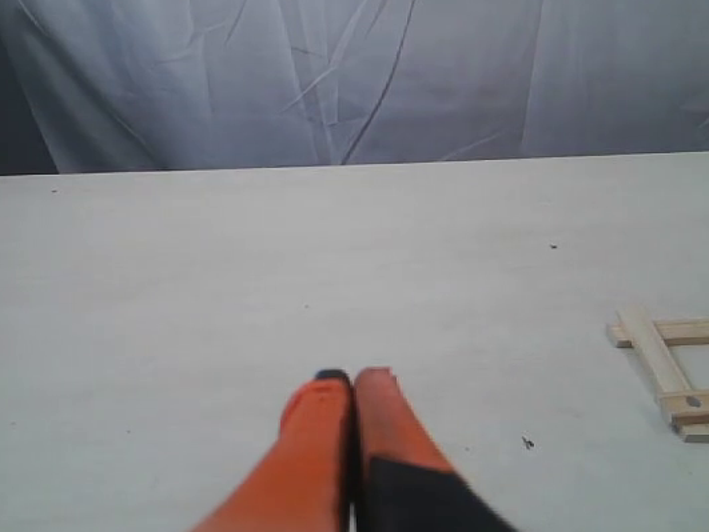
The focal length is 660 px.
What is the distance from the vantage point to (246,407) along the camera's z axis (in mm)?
384

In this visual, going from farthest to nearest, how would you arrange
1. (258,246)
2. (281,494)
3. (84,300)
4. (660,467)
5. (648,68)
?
(648,68) > (258,246) > (84,300) > (660,467) > (281,494)

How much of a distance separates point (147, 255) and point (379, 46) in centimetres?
39.1

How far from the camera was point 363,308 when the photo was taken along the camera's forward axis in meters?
0.47

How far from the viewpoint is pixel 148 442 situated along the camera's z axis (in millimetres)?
359

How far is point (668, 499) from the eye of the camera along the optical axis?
1.111 ft

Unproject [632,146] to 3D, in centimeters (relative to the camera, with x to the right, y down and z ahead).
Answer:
(35.9, -15.6, 85.4)

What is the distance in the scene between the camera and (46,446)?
0.35 meters

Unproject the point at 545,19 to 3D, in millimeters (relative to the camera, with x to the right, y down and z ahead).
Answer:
(218, -283, 750)

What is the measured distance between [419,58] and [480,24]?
0.250 feet

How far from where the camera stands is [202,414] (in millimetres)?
377

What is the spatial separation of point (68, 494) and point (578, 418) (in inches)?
10.86

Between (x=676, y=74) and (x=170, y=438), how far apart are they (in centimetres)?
72.9

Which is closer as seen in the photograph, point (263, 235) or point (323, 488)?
point (323, 488)

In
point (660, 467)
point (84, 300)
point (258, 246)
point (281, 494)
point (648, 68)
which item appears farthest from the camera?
point (648, 68)

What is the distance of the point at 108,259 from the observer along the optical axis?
51.4 cm

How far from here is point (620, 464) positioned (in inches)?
14.04

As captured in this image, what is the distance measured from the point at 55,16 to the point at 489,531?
0.84 meters

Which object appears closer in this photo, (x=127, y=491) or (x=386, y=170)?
(x=127, y=491)

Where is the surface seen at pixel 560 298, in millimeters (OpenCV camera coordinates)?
(151, 23, 487)

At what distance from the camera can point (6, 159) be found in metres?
0.89

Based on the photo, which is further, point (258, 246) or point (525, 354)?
point (258, 246)
